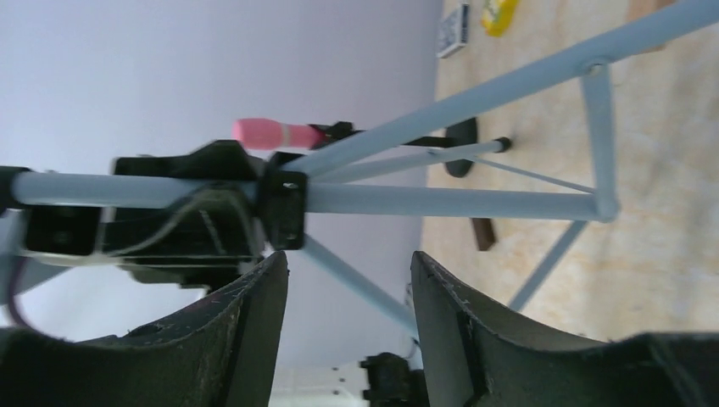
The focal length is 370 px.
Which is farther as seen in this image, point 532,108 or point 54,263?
point 532,108

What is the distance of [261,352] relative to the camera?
0.105 m

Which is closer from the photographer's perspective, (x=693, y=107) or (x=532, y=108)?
(x=693, y=107)

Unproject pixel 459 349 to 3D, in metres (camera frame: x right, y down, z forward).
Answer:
(0.023, 0.033, 0.083)

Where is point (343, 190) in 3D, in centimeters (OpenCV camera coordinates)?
(-1.0, -0.9, 22.2)

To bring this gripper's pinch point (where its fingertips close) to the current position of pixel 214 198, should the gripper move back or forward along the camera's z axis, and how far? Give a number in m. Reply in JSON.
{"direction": "forward", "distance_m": 0.034}

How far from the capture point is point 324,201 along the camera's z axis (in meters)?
0.219

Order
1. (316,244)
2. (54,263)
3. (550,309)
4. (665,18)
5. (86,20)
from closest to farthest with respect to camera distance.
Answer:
1. (665,18)
2. (316,244)
3. (54,263)
4. (550,309)
5. (86,20)

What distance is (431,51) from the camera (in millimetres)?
766

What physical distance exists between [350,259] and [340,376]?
32.4 centimetres

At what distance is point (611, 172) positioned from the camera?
0.224 metres

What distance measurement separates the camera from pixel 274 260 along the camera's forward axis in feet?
0.410

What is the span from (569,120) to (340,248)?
568mm

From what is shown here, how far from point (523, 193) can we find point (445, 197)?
5.8cm

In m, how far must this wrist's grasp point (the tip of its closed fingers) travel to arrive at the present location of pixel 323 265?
0.080

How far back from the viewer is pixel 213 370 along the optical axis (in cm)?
6.9

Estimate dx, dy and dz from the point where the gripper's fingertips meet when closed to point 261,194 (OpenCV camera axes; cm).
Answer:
(-5.1, -2.7, 5.5)

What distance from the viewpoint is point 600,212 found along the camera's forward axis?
24.8cm

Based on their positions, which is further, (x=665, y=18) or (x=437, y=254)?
(x=437, y=254)

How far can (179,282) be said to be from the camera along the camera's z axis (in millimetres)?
343

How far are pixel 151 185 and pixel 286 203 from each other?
0.082 meters

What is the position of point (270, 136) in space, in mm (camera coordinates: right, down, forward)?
(-122, -94, 500)

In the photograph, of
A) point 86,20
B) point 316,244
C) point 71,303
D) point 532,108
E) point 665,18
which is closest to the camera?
point 665,18

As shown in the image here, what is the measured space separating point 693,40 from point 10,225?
1.489 ft

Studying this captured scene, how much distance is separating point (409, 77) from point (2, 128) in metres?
0.792

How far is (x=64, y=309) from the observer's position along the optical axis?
77.5 centimetres

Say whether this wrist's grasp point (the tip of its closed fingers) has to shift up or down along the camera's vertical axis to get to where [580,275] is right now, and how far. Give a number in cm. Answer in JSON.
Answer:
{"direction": "down", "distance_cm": 4.2}
